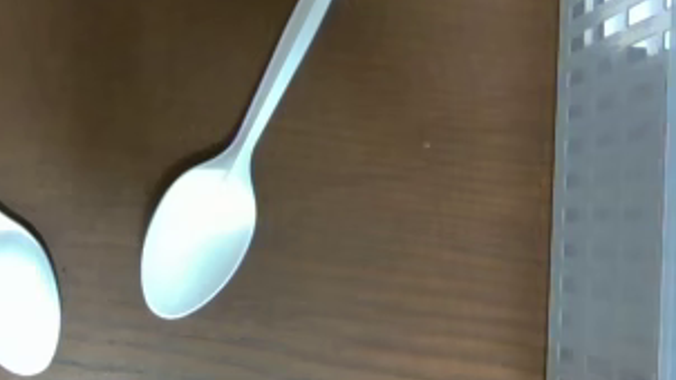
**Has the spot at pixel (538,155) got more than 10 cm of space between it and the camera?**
yes

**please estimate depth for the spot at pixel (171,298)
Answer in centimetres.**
~27.4 cm

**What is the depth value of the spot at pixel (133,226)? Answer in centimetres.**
~27.3 cm

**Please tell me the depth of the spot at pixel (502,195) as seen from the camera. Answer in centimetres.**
~31.1 cm

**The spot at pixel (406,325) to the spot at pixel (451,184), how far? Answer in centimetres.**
~6.0 cm

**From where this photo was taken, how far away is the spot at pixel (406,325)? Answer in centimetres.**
~29.9 cm

